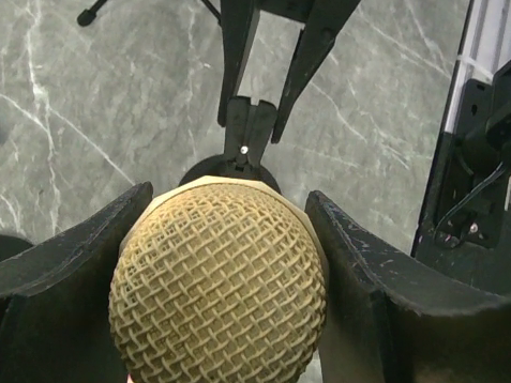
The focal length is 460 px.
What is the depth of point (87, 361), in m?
0.088
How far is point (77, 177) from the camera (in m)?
0.469
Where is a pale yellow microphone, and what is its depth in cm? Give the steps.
Position in the image: (218, 296)
Edges: (111, 287), (326, 287)
Span in the image = 326 - 111 = 215 px
True span ≈ 4.4 cm
Distance from the camera = focal length · true span / span in the image = 460 · 4.4 / 215 = 9.4 cm
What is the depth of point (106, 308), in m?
0.098
